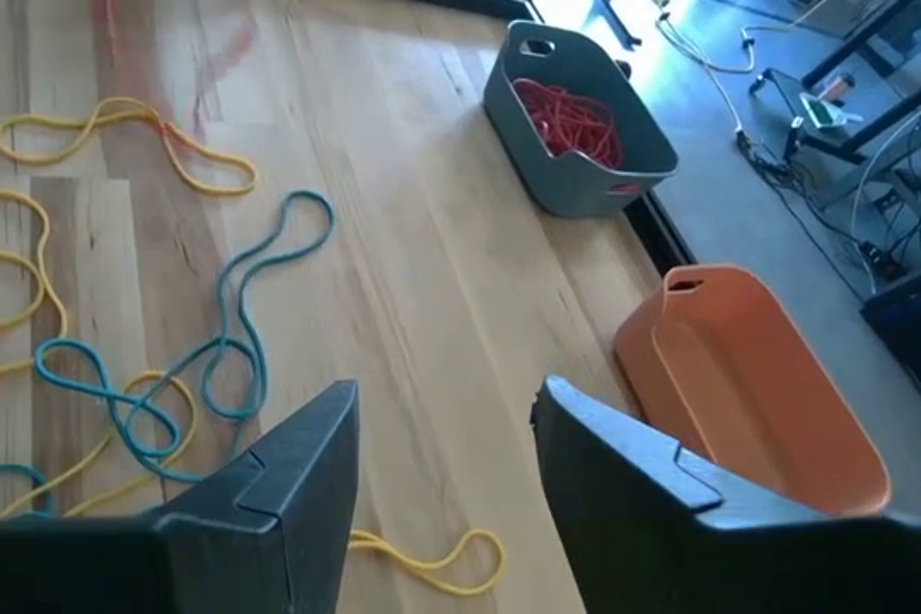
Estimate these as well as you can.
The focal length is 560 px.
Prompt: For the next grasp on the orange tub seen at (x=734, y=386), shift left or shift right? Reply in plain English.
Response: From what I can see, right.

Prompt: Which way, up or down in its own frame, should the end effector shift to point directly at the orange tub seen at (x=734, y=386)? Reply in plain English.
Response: It's down.

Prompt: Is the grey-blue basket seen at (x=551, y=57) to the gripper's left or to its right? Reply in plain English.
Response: Right, no doubt.

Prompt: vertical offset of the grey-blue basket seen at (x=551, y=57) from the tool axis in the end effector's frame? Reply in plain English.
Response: Estimate: 8.9 cm up.

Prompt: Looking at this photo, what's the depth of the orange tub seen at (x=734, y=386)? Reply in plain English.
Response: Depth: 37.2 cm.

